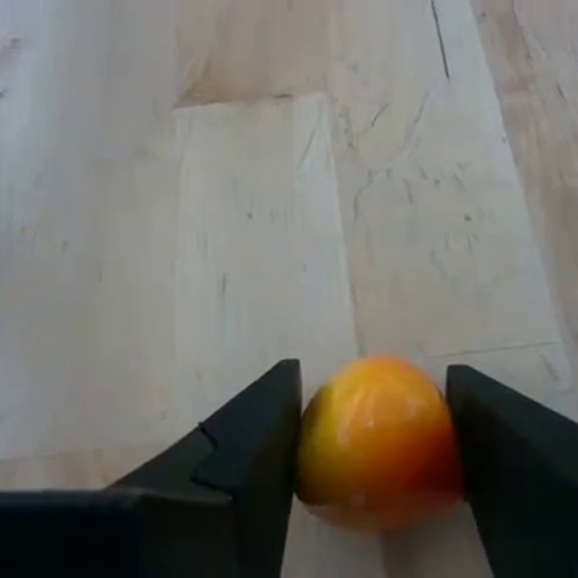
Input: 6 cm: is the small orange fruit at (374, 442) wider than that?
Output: No
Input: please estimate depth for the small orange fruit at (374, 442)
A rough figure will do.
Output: About 7 cm
